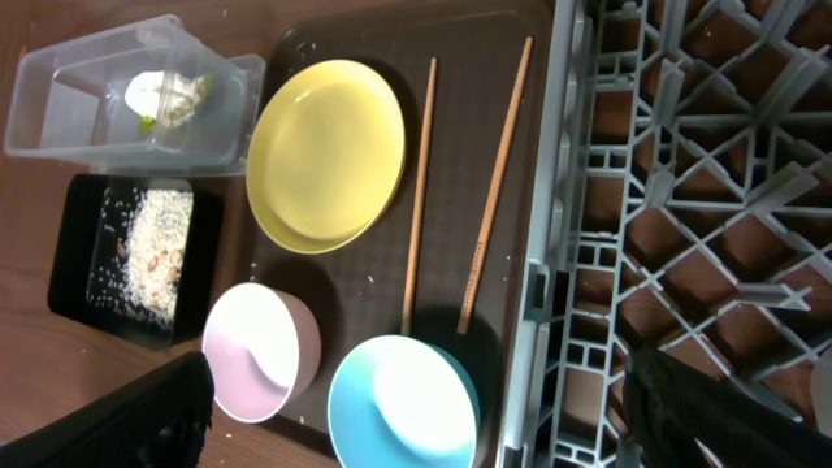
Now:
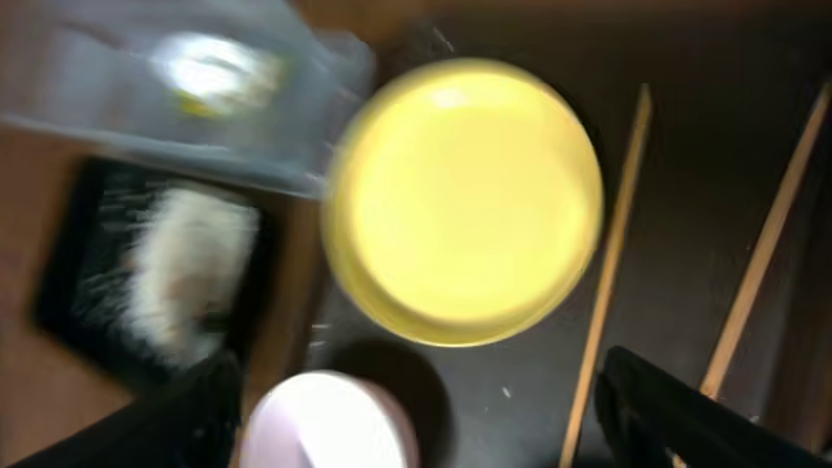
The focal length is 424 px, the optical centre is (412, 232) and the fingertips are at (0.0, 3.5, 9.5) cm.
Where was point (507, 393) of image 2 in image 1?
[371, 279]
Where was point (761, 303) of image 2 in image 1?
[505, 179]
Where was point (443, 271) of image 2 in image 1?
[324, 203]
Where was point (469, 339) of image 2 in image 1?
[339, 243]
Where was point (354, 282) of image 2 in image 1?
[270, 226]
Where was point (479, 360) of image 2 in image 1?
[351, 259]
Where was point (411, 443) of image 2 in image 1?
[312, 326]
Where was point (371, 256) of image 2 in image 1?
[278, 205]
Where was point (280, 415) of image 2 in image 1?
[222, 324]
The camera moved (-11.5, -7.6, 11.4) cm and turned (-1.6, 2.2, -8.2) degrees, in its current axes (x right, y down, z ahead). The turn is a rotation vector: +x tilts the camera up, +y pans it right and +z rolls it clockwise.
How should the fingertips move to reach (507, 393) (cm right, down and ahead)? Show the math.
In image 1: (371, 279)
Lens distortion: small
Without the rotation = (371, 279) rotated by (1.6, -2.2, 8.2) degrees = (349, 260)
Parallax in x = 349 - 507 = -158 px
Pixels from centre = 349 - 412 = -63 px
Depth = (focal length · move right - pixels from centre · move ahead) / parallax = (424 · (-11.5) - (-63) · 11.4) / (-158) = (-4876 - (-718.2)) / (-158) = -4157.8 / (-158) = 26.3 cm
Right of the camera ≈ 6.0 cm
Down from the camera ≈ 10.1 cm
From the fingertips = (right, down, depth) - fingertips = (6.0, 10.1, 26.3) - (0.0, 3.5, 9.5) = (6.0, 6.6, 16.8) cm
Between the fingers? no
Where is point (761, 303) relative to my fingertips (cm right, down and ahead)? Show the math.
In image 1: (505, 179)
Lens distortion: small
Without the rotation = (505, 179) rotated by (1.6, -2.2, 8.2) degrees = (496, 180)
Parallax in x = 496 - 761 = -265 px
Pixels from centre = 496 - 412 = 84 px
Depth = (focal length · move right - pixels from centre · move ahead) / parallax = (424 · (-11.5) - 84 · 11.4) / (-265) = (-4876 - 957.6) / (-265) = -5833.6 / (-265) = 22.0 cm
Right of the camera ≈ 18.4 cm
Down from the camera ≈ 3.8 cm
From the fingertips = (right, down, depth) - fingertips = (18.4, 3.8, 22.0) - (0.0, 3.5, 9.5) = (18.4, 0.3, 12.5) cm
Between the fingers? no
